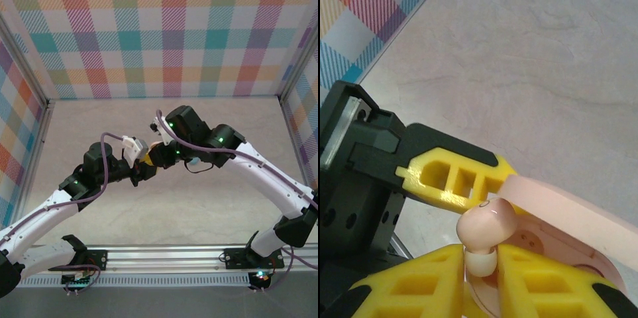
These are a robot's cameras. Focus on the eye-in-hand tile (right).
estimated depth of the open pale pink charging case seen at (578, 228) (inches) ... 2.5
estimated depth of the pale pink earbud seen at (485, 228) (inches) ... 3.3
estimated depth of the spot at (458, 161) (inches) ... 4.0
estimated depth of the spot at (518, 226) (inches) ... 3.8
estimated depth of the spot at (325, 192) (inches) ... 3.6
